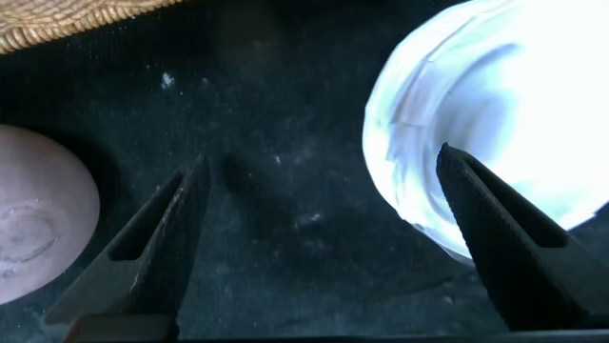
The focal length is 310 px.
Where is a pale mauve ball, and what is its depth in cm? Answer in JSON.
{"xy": [38, 219], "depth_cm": 10.7}
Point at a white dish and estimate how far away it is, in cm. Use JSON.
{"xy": [495, 124], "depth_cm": 12.7}
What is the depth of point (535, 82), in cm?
12.1
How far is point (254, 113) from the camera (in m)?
0.133
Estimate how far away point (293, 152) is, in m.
0.140
